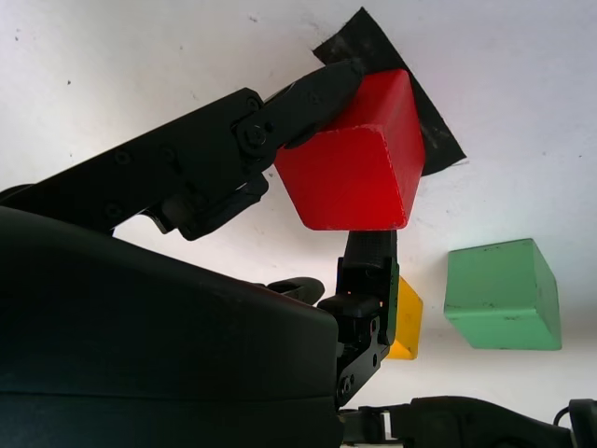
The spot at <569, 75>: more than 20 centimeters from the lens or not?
No
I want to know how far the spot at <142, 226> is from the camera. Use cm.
Approx. 35.0 centimeters
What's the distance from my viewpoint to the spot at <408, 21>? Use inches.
Approx. 5.4 inches
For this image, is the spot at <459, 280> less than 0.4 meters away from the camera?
Yes
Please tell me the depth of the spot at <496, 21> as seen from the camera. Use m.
Approx. 0.129 meters
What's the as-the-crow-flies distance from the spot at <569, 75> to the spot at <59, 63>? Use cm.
Approx. 25.9 centimeters
